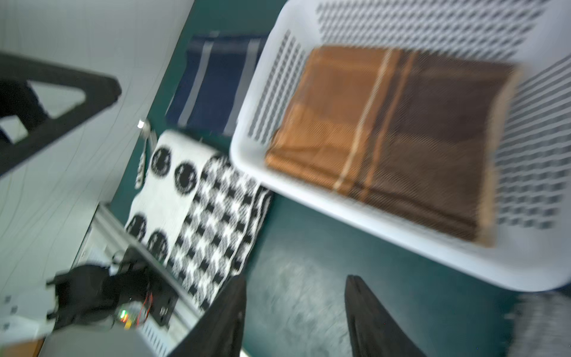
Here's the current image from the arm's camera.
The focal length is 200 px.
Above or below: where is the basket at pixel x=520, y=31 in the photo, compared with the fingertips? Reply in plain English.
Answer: The basket at pixel x=520, y=31 appears above the fingertips in the photo.
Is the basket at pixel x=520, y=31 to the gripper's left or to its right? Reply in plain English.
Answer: With the gripper as reference, the basket at pixel x=520, y=31 sits to the right.
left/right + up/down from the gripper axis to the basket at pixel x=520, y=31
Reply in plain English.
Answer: To center the basket at pixel x=520, y=31 on the tool axis, the gripper moves 0.261 meters to the right and 0.124 meters up.
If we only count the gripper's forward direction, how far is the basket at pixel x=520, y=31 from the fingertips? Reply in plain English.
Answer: Depth-wise, along the approach, the basket at pixel x=520, y=31 lies in front of the fingers by 0.213 meters.
